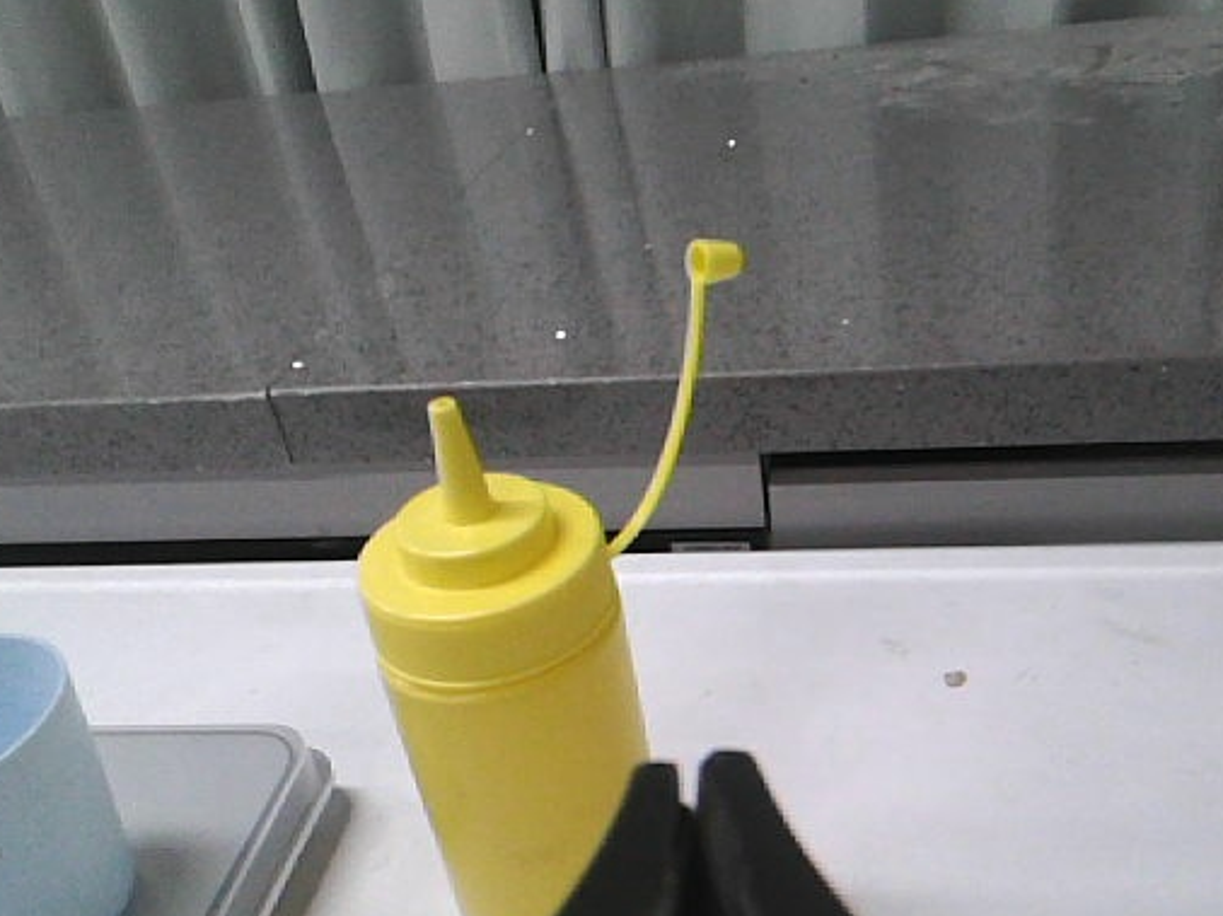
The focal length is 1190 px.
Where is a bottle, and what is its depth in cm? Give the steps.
Location: (487, 586)
Opposite edges: (394, 710), (628, 649)
Apparent span = √((628 − 394)² + (710 − 649)²) = 242 px
Actual span ≈ 6.0 cm
Depth = focal length × actual span ÷ apparent span = 1190 × 6.0 ÷ 242 = 29.5 cm
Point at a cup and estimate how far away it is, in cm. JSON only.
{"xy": [30, 864], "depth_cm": 33.3}
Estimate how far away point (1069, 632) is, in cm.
49.1
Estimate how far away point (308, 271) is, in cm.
68.5
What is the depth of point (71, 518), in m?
0.629
